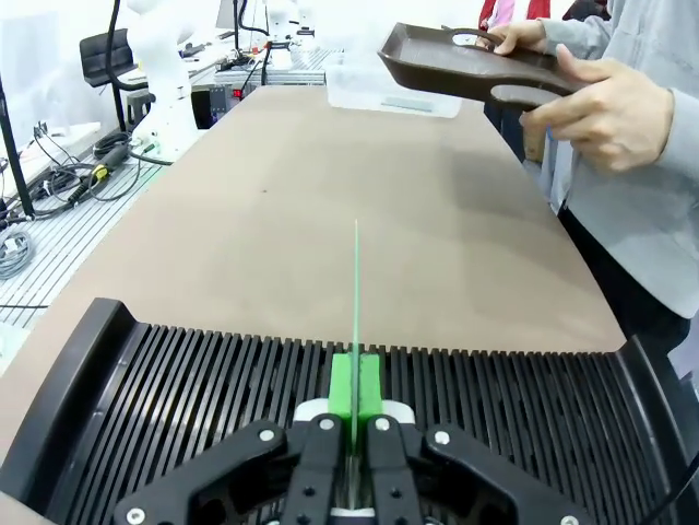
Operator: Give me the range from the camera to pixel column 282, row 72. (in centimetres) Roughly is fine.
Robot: Approximately 176 centimetres
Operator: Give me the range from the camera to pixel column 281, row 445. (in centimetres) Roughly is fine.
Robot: Approximately 10 centimetres
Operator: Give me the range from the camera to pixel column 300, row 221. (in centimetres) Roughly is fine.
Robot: Approximately 45 centimetres
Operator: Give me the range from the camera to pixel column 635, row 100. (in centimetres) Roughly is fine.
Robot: Approximately 23 centimetres
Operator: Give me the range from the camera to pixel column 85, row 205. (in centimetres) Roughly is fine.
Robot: Approximately 76 centimetres
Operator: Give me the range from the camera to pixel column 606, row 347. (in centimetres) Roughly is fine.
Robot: Approximately 31 centimetres
